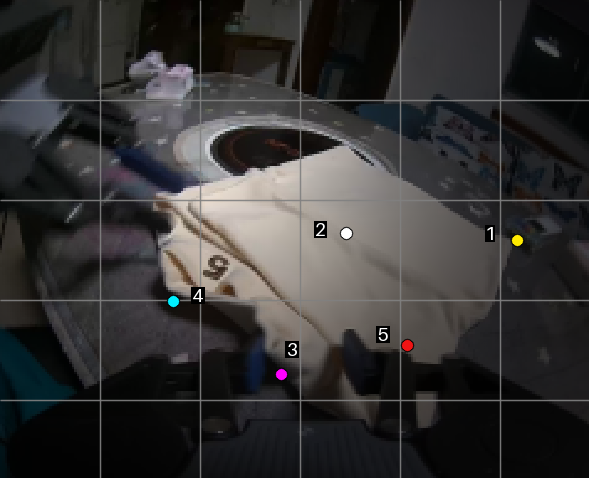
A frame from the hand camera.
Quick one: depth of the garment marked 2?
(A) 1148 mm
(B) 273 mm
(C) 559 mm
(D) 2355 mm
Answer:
(B)
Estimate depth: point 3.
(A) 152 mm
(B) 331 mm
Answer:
(A)
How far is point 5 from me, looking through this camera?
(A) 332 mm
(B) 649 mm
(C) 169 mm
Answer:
(C)
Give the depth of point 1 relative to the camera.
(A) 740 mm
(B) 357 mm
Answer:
(B)
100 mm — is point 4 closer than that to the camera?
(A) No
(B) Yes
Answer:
(A)
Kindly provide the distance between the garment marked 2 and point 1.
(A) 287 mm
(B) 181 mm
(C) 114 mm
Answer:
(A)
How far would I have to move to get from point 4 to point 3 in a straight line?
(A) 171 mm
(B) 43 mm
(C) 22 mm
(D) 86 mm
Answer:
(D)
